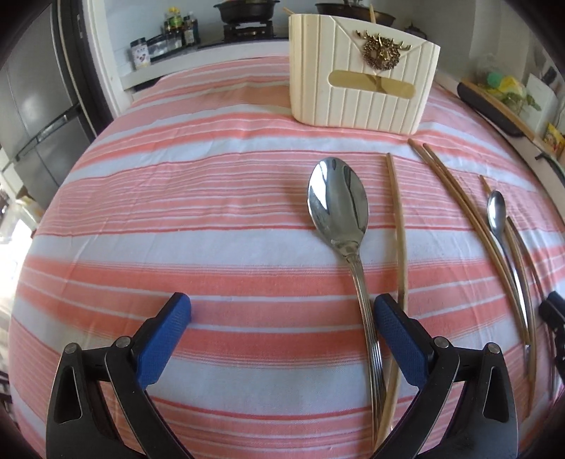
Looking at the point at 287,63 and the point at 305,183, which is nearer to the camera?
the point at 305,183

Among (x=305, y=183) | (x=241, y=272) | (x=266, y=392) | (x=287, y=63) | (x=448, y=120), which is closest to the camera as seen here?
(x=266, y=392)

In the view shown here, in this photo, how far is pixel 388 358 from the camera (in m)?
0.090

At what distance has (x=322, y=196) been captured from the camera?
133 millimetres

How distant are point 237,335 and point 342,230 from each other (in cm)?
8.4

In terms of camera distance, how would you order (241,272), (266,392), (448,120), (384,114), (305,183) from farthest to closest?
(448,120), (384,114), (305,183), (241,272), (266,392)

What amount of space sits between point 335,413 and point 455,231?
0.154 metres

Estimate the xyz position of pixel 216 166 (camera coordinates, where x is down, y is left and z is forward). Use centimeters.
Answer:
(-5.7, 5.4, 17.4)

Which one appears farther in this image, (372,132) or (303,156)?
(372,132)

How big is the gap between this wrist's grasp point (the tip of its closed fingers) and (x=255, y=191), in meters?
0.072

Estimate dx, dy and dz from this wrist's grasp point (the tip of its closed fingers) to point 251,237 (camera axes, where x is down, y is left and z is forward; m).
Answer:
(-0.033, 0.018, 0.004)

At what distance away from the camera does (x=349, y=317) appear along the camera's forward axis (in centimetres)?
10.5

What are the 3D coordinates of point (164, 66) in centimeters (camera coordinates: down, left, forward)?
(-48.7, 33.9, 42.6)

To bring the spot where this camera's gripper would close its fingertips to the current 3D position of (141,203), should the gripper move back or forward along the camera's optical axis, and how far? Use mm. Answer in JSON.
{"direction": "forward", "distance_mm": 23}

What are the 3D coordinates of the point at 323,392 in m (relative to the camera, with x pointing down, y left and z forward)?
(0.077, -0.021, 0.083)

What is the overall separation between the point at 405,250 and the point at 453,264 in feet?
0.141

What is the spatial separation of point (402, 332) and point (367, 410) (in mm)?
47

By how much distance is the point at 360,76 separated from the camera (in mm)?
160

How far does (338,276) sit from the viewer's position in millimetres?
118

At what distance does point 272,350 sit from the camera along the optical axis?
96 mm

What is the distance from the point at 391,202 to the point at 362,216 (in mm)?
39

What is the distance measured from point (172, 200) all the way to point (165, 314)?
0.099m

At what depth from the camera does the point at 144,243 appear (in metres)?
0.132

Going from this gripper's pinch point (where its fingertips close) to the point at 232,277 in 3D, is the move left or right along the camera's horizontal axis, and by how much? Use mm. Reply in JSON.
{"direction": "left", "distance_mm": 27}

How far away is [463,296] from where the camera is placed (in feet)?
0.339

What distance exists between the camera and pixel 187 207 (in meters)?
0.149
